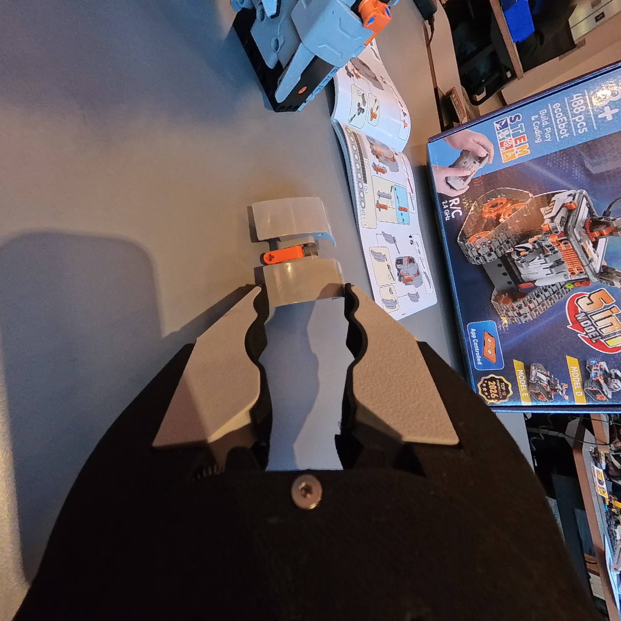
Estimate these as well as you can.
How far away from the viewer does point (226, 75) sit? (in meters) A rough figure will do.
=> Approx. 0.16 m.
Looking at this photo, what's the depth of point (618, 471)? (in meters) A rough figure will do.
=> Approx. 1.40 m.
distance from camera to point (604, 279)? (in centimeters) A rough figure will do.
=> Approx. 25 cm.
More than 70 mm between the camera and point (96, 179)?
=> Yes.
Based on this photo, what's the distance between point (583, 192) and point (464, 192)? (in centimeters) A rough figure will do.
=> Approx. 10 cm.
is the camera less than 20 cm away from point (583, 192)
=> No.
